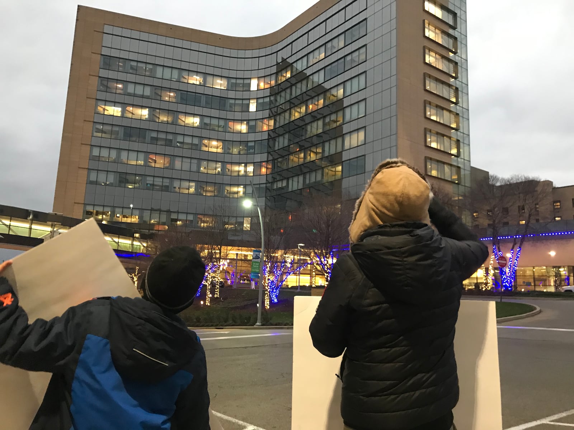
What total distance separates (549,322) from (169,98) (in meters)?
65.1

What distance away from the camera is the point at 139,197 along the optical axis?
210 feet

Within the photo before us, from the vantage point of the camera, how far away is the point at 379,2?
168 ft

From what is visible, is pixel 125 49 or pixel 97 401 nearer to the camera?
pixel 97 401

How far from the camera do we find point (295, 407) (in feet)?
8.35

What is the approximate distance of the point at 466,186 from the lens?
5138cm

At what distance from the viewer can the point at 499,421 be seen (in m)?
2.37

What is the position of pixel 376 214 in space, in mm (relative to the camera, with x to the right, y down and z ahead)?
(430, -1, 1873)

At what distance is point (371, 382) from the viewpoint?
1721mm

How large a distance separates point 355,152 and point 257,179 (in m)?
21.2

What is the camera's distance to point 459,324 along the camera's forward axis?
2.41 m

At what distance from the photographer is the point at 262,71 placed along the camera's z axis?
71000 mm

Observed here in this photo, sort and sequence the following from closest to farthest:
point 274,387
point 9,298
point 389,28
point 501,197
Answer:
point 9,298 < point 274,387 < point 501,197 < point 389,28

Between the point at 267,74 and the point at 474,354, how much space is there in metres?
73.0

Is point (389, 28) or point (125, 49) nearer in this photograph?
point (389, 28)

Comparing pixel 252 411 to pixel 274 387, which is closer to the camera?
pixel 252 411

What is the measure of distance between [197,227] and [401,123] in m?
31.9

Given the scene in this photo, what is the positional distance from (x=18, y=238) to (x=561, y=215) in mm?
82390

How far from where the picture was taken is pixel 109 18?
67.2m

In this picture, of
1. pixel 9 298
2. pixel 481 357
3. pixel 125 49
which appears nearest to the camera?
pixel 9 298

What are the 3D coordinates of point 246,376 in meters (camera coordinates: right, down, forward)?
(-0.82, 3.25, 7.83)

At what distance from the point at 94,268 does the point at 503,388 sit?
7.35m

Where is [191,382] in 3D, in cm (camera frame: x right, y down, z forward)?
(-41, 72, 168)
